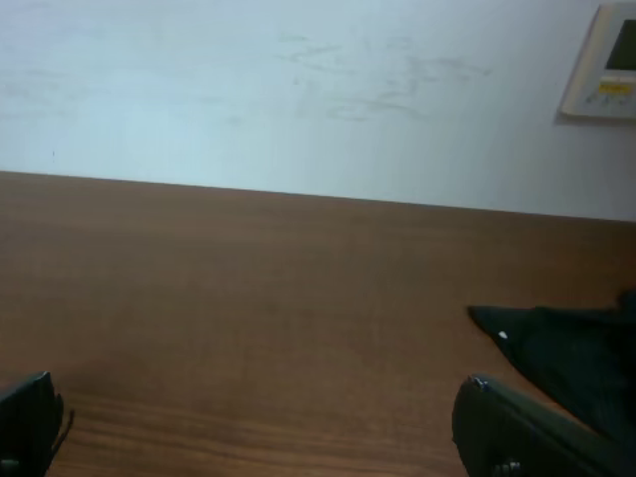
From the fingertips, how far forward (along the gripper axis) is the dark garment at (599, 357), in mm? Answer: about 205 millimeters
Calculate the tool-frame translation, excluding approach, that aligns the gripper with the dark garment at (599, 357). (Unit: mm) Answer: right by 279 millimeters; down by 162 millimeters
